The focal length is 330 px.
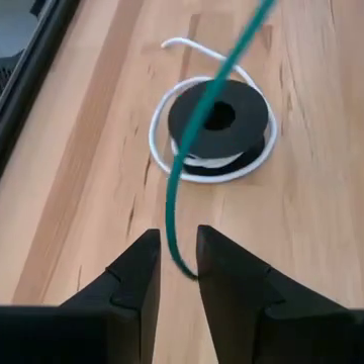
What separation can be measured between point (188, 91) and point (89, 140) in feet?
0.312

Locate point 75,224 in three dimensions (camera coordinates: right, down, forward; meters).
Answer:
(-0.080, 0.032, 0.238)

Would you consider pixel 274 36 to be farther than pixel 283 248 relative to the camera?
Yes

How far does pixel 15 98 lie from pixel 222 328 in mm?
284

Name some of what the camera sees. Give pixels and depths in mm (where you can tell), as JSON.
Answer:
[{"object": "teal cord", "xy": [174, 238]}, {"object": "black spool", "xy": [215, 128], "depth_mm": 235}]

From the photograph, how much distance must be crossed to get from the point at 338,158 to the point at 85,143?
195mm

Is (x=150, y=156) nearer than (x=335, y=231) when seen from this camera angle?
No

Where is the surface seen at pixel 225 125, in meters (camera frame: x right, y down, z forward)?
(0.030, -0.039, 0.234)

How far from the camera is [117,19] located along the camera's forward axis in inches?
13.81

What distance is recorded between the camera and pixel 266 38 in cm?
30.5

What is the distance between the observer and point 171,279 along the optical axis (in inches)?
8.29

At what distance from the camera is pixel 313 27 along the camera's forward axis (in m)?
0.304

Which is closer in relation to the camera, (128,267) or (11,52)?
(128,267)

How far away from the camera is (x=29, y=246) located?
23.3 centimetres

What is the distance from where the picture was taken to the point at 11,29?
166.3cm

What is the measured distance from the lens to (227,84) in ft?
0.784

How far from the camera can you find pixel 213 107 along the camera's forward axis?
0.236m

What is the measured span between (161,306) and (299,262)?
9.0 cm
